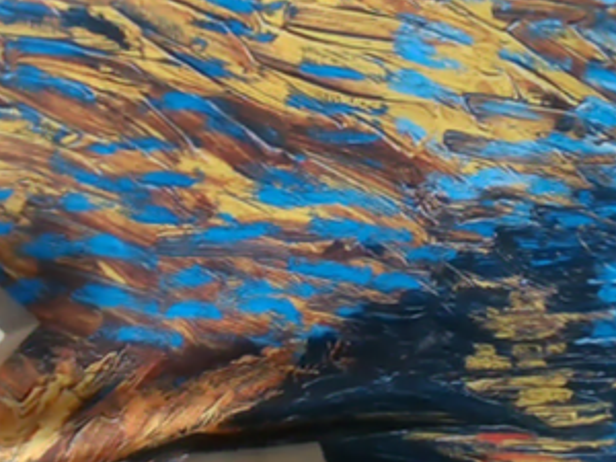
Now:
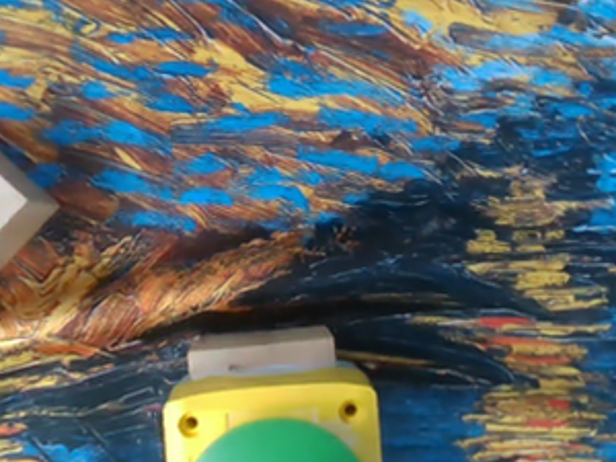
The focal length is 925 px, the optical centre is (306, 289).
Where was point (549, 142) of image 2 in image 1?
[548, 252]
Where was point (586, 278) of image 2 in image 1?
[589, 394]
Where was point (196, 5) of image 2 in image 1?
[180, 113]
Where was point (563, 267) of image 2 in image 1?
[565, 383]
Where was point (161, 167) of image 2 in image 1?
[146, 280]
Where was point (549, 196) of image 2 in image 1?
[549, 307]
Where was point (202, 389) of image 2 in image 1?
out of view
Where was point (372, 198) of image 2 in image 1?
[366, 310]
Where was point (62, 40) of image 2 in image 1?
[41, 150]
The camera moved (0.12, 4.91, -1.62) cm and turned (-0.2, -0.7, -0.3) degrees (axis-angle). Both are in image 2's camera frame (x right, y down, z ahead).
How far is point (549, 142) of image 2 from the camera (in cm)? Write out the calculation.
Match in image 1: (548, 252)
Lens distortion: small
With the camera's turn undone = (548, 252) rotated by (0.2, 0.7, 0.3) degrees = (560, 250)
Disparity in y = 250 − 142 = 108 px
Pixels from centre = 250 − 289 = -39 px
Depth = (focal length × move down − pixels from centre × move ahead) / disparity = (925 × 4.91 − (-39) × (-1.62)) / 108 = (4541.75 − 63.18) / 108 = 4478.57 / 108 = 41.5 cm
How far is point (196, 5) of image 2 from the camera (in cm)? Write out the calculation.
Match in image 1: (180, 113)
Lens distortion: small
With the camera's turn undone = (180, 113) rotated by (0.2, 0.7, 0.3) degrees = (192, 109)
Disparity in y = 109 − 5 = 104 px
Pixels from centre = 109 − 289 = -180 px
Depth = (focal length × move down − pixels from centre × move ahead) / disparity = (925 × 4.91 − (-180) × (-1.62)) / 104 = (4541.75 − 291.6) / 104 = 4250.15 / 104 = 40.9 cm
